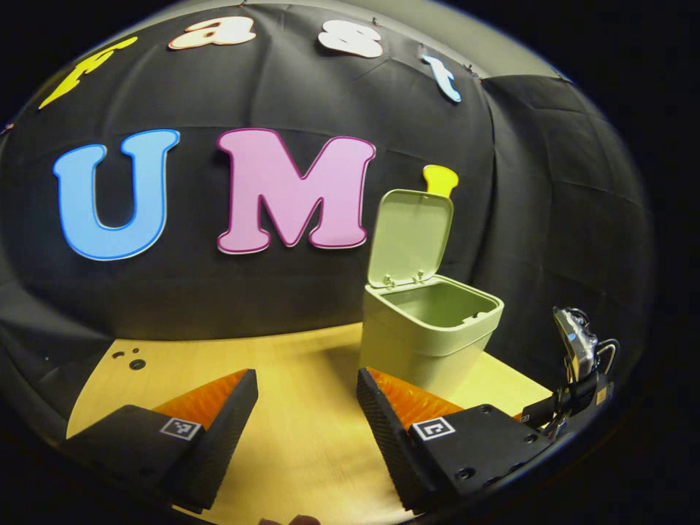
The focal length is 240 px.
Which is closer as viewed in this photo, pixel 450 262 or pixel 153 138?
pixel 153 138

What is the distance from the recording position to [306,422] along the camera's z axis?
1.101 ft

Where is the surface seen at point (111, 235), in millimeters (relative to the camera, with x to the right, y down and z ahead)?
(-478, -72, 286)

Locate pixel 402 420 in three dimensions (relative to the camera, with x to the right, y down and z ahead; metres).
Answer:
(0.028, 0.079, 0.081)

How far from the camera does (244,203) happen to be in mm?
420

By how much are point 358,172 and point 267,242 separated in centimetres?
28.0

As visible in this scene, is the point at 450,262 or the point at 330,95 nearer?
the point at 330,95

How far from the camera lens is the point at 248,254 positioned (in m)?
0.466

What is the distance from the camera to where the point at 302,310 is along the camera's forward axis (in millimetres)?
596

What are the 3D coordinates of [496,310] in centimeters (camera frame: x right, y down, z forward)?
(24.0, 8.2, 31.4)

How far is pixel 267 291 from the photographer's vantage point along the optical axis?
526mm

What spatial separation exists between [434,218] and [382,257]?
147 mm

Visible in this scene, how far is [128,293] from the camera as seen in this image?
0.353m

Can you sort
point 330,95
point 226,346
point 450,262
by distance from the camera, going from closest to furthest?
point 330,95
point 226,346
point 450,262

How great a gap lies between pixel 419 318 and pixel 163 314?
24.21 inches

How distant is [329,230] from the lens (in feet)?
1.733

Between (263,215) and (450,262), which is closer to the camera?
(263,215)

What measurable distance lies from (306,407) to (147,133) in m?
0.717

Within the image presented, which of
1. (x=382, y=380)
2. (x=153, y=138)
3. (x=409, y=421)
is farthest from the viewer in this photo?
(x=153, y=138)

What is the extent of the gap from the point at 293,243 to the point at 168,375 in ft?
1.558

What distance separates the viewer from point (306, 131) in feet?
1.400

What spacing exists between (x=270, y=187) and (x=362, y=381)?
434 millimetres

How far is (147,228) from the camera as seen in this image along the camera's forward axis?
13.01 inches
